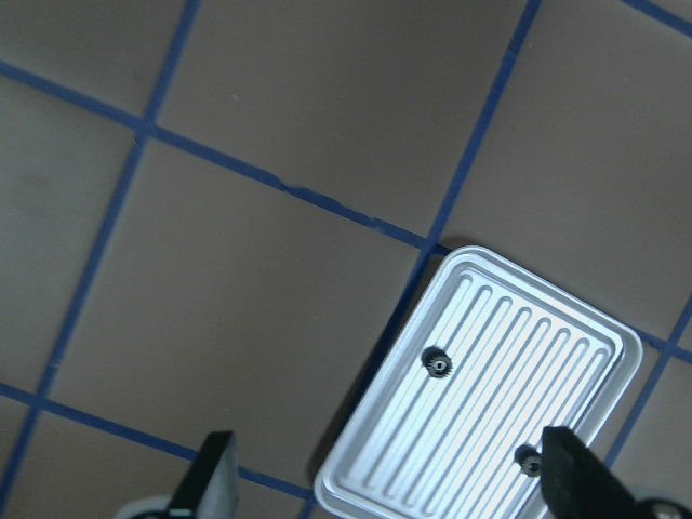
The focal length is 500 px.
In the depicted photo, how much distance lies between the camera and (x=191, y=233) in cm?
39.6

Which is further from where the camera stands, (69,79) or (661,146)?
(661,146)

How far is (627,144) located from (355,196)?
231 millimetres

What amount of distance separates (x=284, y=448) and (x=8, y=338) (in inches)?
9.46

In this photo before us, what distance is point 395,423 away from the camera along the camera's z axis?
1.433 ft

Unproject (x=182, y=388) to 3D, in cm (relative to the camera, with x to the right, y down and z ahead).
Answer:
(-13.8, 10.7, 41.8)

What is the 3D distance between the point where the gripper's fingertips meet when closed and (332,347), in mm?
265

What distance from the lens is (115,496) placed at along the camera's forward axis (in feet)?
1.419

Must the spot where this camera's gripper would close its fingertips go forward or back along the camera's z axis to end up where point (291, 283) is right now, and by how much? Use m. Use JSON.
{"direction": "forward", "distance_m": 0.251}

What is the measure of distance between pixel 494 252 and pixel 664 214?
151 mm

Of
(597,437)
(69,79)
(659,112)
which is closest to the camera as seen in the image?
(69,79)

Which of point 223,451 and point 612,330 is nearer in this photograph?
point 223,451

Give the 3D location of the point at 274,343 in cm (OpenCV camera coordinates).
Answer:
(-6.2, 7.0, 41.8)

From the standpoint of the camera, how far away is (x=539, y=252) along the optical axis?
1.401ft

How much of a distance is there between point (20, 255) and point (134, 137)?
0.128 m

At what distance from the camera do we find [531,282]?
16.75 inches

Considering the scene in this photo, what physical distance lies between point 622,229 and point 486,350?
6.11 inches

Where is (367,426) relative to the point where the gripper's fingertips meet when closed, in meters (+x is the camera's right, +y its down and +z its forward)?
(0.004, 0.087, 0.275)

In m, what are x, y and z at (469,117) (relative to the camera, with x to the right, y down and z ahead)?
(0.097, -0.114, 0.403)

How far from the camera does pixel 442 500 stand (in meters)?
0.451

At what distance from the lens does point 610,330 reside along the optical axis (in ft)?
1.443

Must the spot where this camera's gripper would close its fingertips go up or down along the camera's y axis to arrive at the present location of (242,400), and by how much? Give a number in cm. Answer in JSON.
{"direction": "down", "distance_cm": 6.1}

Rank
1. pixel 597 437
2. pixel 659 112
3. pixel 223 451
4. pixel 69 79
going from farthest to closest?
1. pixel 597 437
2. pixel 659 112
3. pixel 69 79
4. pixel 223 451

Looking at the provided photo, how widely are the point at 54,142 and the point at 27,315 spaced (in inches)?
5.41

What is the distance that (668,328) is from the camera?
0.446 metres

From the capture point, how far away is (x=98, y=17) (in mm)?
364

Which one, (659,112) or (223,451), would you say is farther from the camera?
(659,112)
